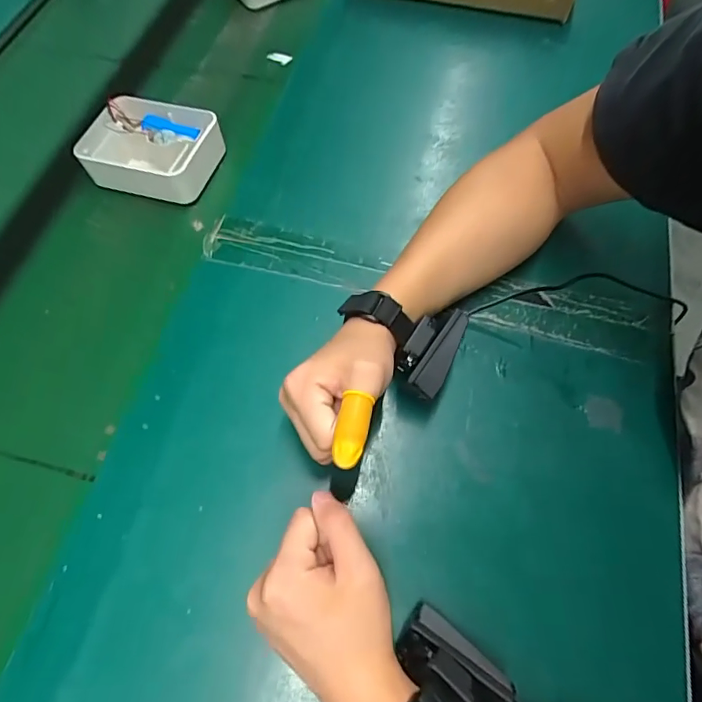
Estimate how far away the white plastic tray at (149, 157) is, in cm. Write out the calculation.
Opposite edges: (83, 133), (220, 163)
Actual size: about 15.0 cm
Size in pixels = sqrt((220 - 83)^2 + (163 - 133)^2) = 140 px
Focal length: about 450 px
Distance = focal length * actual size / size in pixels = 450 * 15.0 / 140 = 48.2 cm
